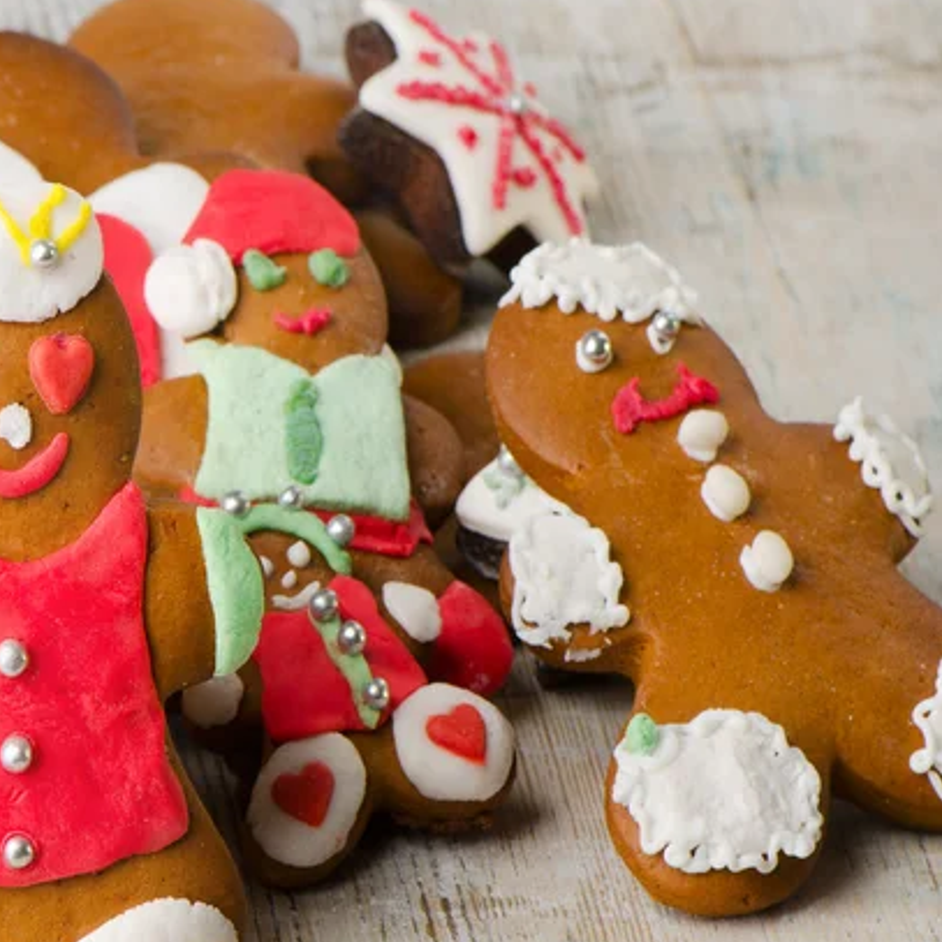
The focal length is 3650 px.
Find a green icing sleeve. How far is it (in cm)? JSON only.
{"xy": [230, 589], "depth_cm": 51.8}
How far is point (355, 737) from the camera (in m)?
0.561
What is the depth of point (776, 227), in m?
0.713
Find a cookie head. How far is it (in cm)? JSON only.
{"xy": [10, 378], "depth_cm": 51.0}
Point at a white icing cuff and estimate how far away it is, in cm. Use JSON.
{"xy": [718, 792], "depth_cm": 54.8}
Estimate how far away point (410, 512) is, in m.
0.593
